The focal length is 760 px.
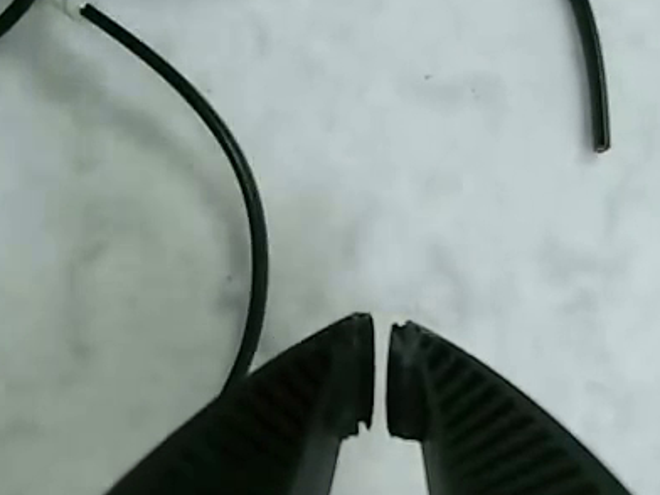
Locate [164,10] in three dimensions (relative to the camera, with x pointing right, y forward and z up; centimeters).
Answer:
(-4.0, 19.2, 5.8)

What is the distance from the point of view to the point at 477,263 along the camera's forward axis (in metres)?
0.166

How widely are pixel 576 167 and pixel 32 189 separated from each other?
128 millimetres

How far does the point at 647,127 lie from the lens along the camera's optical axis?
0.536 feet

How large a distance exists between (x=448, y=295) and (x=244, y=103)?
66 mm

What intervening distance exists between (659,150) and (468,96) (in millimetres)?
44

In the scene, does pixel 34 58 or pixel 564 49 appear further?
pixel 34 58

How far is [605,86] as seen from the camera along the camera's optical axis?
16.3 cm

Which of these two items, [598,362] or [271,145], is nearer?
[598,362]

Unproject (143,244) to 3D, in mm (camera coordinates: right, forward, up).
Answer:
(-43, 183, 1)

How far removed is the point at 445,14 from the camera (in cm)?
17.7

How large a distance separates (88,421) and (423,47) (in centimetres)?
11.4

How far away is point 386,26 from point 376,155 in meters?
0.032

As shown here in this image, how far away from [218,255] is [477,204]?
60mm

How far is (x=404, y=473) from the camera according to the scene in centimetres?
16.3

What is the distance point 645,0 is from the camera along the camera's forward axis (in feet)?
0.550

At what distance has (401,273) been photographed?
0.556ft

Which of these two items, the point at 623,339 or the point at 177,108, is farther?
the point at 177,108

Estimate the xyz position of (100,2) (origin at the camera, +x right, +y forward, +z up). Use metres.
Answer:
(-0.057, 0.195, 0.061)

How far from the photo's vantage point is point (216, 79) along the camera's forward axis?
0.186 m

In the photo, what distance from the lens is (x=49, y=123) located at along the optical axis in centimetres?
19.3
